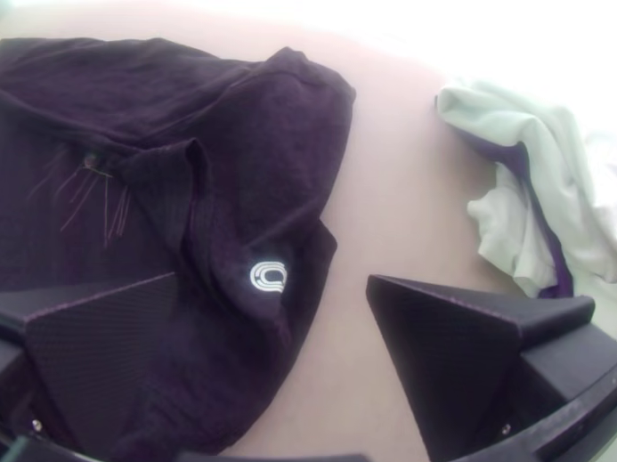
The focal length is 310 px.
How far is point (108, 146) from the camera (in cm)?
23.6
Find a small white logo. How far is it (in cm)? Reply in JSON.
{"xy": [270, 277], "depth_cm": 17.5}
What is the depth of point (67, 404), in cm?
4.5
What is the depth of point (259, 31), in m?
0.33
